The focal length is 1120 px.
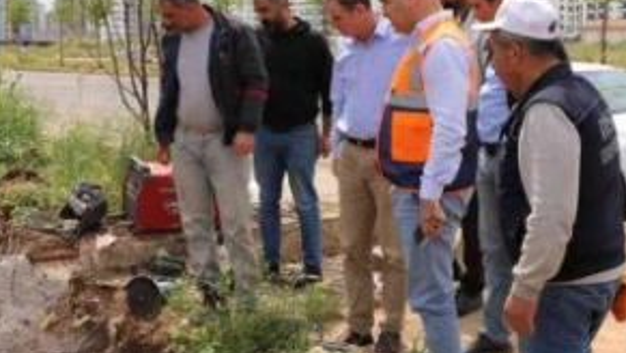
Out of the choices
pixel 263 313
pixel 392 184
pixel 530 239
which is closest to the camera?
pixel 530 239

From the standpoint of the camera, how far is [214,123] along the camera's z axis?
239 inches

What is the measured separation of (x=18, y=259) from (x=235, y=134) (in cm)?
239

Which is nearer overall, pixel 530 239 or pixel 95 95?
pixel 530 239

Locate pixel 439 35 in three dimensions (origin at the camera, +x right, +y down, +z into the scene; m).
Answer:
(0.52, -0.58, 4.61)

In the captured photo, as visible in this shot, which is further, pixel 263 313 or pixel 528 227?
pixel 263 313

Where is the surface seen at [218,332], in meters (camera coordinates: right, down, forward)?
(-0.48, 0.78, 5.62)

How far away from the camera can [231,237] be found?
6.09 metres

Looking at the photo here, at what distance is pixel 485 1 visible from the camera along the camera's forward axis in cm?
517

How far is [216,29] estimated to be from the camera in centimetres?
610

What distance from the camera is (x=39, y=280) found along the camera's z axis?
7.29 metres

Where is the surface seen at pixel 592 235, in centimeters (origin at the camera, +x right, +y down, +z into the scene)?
(90, 19, 367)

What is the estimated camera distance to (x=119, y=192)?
8485 millimetres

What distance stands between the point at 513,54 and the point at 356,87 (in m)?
1.92

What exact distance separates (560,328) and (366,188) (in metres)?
1.97

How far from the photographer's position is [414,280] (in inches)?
185

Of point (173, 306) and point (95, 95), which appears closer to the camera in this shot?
point (173, 306)

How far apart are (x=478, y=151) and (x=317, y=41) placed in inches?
73.6

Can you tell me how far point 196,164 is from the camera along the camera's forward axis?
20.5 feet

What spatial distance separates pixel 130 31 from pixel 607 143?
7.99 m

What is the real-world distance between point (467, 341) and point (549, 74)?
2.57m

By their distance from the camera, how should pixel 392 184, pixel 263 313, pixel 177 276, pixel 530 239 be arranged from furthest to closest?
pixel 177 276 → pixel 263 313 → pixel 392 184 → pixel 530 239

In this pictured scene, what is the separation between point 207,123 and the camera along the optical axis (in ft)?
19.9
